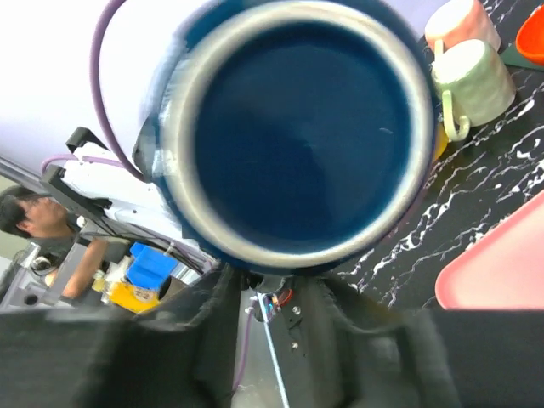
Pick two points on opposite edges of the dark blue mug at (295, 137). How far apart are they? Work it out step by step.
Actual size: about 7.1 cm
Edge pixels: (156, 137), (434, 137)
Apparent size = 434 - 156 = 278 px
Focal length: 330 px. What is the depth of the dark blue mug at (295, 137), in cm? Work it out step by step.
Distance = focal length * actual size / apparent size = 330 * 7.1 / 278 = 8.4 cm
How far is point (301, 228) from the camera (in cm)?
9.4
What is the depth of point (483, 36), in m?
0.503
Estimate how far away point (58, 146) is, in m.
0.720
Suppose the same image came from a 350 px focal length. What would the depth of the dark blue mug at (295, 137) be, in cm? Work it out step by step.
Distance = focal length * actual size / apparent size = 350 * 7.1 / 278 = 8.9 cm
